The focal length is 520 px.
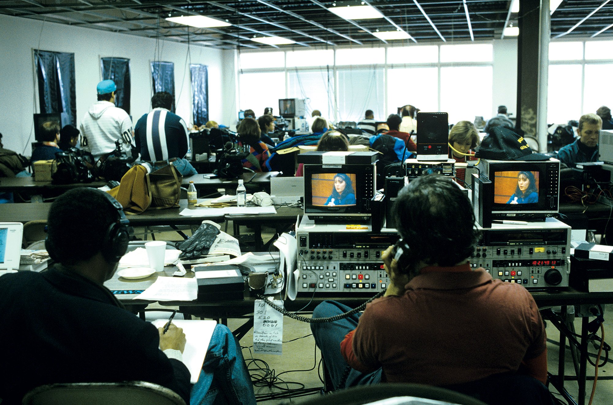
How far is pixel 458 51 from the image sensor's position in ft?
46.2

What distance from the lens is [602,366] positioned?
9.64 feet

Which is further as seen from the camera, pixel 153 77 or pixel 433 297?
pixel 153 77

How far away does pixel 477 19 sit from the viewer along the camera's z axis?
10438 millimetres

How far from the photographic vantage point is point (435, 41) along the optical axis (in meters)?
13.9

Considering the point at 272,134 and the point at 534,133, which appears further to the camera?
the point at 272,134

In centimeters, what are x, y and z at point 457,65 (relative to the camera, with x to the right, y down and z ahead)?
(409, -372, 1409)

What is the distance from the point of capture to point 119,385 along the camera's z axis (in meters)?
1.16

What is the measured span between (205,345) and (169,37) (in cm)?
1196

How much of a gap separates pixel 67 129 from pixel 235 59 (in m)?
9.09

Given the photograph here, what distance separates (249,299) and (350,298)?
42 cm

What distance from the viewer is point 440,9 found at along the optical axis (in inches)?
352

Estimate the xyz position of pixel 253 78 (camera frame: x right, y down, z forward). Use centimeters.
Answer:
(-159, -377, 1577)

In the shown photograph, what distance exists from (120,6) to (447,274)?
7856mm

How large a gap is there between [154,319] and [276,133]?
27.3 feet

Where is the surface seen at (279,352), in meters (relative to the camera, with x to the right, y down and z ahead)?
(-0.11, 0.59, 2.03)

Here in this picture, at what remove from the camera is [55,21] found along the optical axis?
364 inches

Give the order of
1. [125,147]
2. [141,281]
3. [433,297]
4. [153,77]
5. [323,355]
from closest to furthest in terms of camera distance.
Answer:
[433,297] < [323,355] < [141,281] < [125,147] < [153,77]

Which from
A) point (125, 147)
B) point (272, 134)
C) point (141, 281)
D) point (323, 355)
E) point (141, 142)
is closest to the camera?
point (323, 355)

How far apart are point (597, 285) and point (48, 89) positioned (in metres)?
9.21

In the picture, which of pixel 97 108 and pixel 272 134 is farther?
pixel 272 134

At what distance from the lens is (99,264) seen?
138 centimetres

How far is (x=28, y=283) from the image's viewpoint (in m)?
1.22
